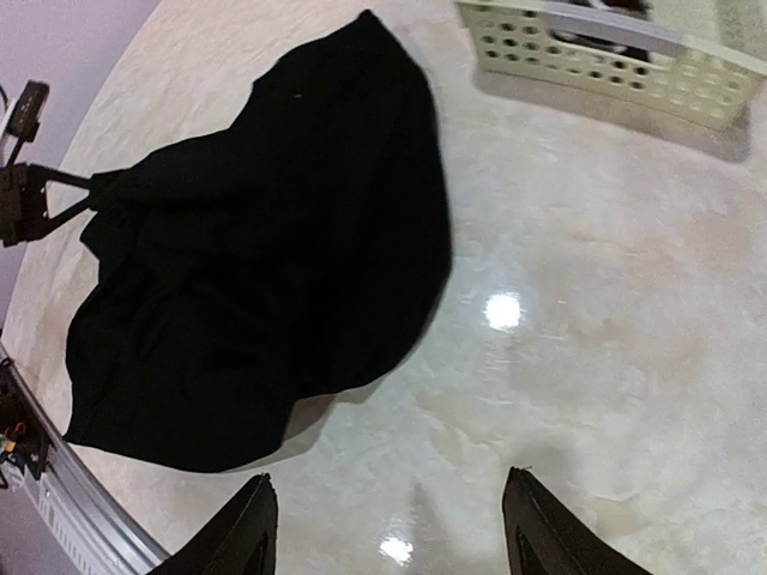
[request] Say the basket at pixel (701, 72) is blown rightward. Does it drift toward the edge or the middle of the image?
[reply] the edge
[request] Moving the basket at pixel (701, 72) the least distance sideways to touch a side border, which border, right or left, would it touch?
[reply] right
